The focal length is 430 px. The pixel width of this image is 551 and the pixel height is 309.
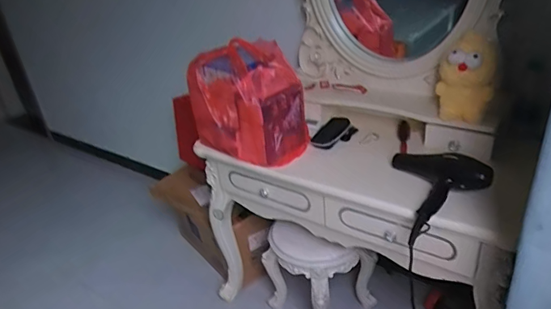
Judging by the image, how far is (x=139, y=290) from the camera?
238.5 cm

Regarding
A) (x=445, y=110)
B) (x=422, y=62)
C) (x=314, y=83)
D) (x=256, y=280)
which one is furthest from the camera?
(x=256, y=280)

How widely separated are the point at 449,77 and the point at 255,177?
0.610 metres

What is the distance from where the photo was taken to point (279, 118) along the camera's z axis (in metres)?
1.195

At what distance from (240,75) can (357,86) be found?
45.1 centimetres

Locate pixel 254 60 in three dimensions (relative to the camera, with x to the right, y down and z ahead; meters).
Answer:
(-0.057, -0.260, 1.184)

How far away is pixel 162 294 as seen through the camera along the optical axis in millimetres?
2347

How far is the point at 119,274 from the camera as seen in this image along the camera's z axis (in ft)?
7.946

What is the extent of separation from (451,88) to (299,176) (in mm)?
473

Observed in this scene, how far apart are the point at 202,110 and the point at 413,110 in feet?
2.105

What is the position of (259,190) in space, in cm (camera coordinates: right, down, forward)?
(-4.8, 11.2, 132.4)

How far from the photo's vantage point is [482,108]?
1.125m

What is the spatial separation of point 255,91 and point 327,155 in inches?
11.12

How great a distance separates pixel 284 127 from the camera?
3.974 ft

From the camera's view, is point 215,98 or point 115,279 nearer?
point 215,98

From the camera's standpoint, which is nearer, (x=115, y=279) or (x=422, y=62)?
(x=422, y=62)

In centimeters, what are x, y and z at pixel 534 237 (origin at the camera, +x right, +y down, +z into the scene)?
(38.1, 12.3, 62.9)

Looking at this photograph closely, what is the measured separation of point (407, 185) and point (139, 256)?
1813 mm

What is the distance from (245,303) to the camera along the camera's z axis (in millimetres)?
1698

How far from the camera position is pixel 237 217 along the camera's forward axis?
1.649m

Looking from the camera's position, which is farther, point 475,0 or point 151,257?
point 151,257

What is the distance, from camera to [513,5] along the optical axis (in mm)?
1074

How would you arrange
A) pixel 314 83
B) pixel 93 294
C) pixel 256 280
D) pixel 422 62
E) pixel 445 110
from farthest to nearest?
pixel 93 294 > pixel 256 280 > pixel 314 83 > pixel 422 62 > pixel 445 110
